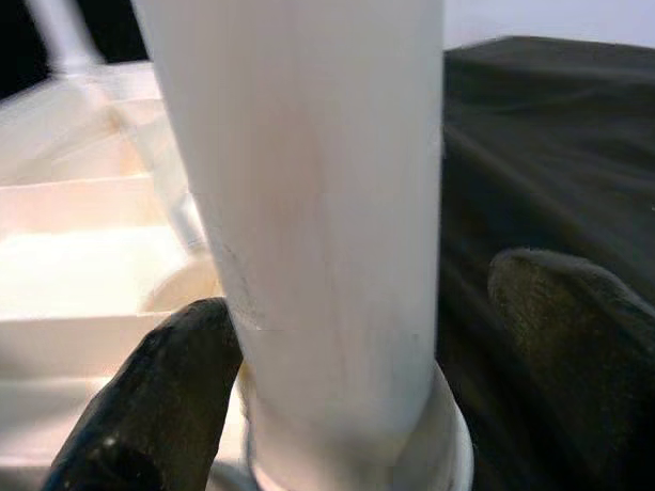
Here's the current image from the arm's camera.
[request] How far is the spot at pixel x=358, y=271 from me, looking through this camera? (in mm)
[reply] 61 millimeters.
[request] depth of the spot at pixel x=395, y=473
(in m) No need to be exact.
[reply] 0.09 meters.
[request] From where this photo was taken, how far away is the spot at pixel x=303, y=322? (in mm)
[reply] 66 millimeters.
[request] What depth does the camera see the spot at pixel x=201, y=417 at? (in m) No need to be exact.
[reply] 0.08 meters.
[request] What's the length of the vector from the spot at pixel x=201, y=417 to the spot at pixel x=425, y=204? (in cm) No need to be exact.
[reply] 5 centimeters.
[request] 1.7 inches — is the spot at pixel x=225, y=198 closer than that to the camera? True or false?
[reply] False.
